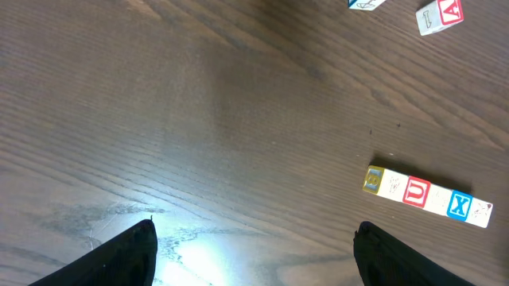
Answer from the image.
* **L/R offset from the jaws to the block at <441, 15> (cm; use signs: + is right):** 20
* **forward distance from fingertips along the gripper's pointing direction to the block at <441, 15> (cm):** 24
